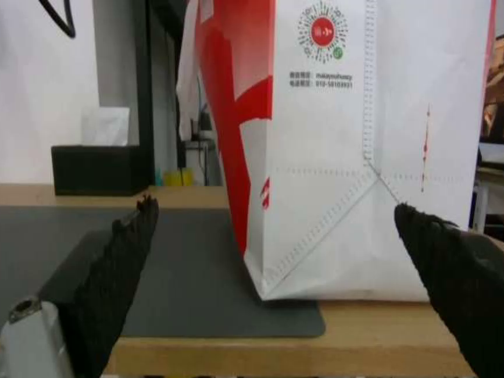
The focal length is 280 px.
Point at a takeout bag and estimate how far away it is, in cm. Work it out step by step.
Position in the image: (350, 146)
Endpoints: (219, 150), (477, 150)
Span in pixels = 477 - 219 = 258 px
Physical span ≈ 26.0 cm
Depth = focal length · physical span / span in pixels = 280 · 26.0 / 258 = 28.2 cm
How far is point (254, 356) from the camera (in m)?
0.25
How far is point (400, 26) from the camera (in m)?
0.25
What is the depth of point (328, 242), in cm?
26.8
